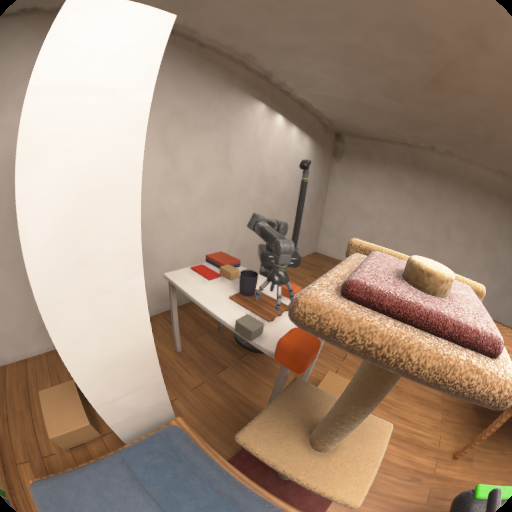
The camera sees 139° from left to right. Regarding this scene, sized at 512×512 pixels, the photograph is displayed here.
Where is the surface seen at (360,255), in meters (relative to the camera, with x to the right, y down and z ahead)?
(0.277, -0.001, 0.515)

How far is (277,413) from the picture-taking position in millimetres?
610

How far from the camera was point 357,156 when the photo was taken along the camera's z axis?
11.795 feet

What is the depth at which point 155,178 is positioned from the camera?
4.925 ft

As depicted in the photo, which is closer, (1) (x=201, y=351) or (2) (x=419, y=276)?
(2) (x=419, y=276)

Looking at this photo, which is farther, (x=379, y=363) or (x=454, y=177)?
(x=454, y=177)

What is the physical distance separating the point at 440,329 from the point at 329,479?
1.975ft

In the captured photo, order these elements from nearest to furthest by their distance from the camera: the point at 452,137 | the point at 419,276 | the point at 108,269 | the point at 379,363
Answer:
1. the point at 379,363
2. the point at 419,276
3. the point at 108,269
4. the point at 452,137

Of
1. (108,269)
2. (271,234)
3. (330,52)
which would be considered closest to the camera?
(108,269)

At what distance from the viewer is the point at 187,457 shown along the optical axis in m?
0.512

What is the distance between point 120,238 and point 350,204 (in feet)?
13.975

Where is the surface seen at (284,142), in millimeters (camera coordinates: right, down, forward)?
(391, -1556, 2598)

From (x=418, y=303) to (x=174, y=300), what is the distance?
1.387 metres

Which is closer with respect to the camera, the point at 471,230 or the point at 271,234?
the point at 271,234

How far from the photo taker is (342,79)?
5.219ft

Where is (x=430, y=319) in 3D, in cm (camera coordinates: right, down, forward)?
(23.0, 8.4, 20.4)

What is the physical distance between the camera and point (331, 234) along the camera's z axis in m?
4.337

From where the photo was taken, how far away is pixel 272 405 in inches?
25.35

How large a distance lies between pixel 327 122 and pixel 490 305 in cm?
481.2

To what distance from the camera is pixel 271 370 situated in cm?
148.1

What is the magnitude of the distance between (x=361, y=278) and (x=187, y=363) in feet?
5.076

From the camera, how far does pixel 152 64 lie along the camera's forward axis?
0.345m

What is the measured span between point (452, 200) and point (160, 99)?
177.68 inches
